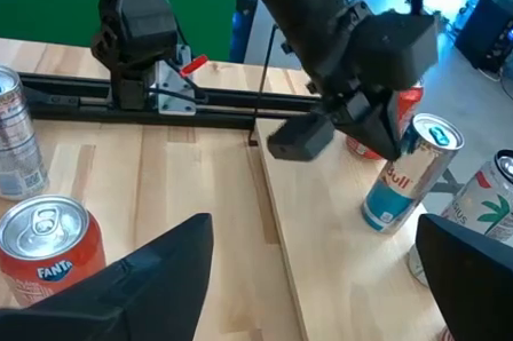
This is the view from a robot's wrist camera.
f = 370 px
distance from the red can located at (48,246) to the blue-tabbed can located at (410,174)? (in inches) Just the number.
12.1
